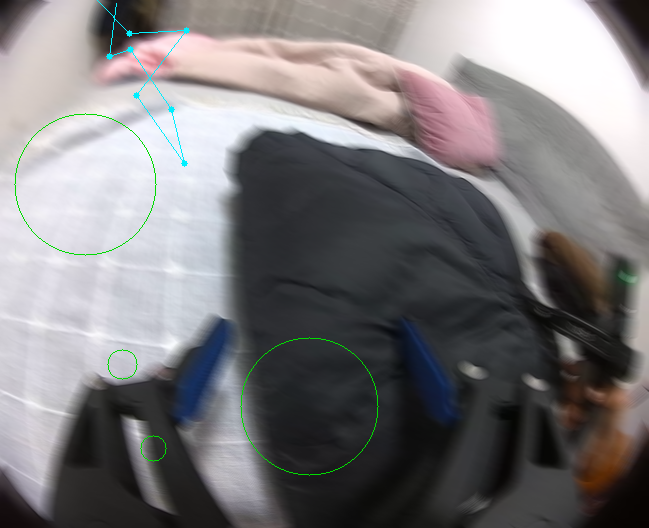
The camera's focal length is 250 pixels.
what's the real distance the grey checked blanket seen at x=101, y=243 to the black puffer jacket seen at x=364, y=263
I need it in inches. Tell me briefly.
About 8.1 in, straight-line.

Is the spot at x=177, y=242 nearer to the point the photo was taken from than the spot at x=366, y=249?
No.

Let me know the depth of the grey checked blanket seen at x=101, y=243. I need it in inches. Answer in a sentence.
It's roughly 6.0 in from the lens.

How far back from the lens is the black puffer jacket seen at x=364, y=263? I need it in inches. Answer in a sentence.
The black puffer jacket seen at x=364, y=263 sits about 5.0 in away.

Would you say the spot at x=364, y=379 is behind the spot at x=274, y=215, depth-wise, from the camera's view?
No.

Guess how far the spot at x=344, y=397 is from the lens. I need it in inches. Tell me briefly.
Around 3.6 in.

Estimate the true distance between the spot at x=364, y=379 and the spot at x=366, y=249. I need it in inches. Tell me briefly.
2.6 in

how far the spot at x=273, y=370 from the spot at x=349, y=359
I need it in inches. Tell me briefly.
Somewhere around 1.3 in.

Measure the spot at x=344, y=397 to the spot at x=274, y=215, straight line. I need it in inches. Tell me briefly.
Just about 4.2 in.

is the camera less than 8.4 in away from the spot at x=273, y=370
Yes.

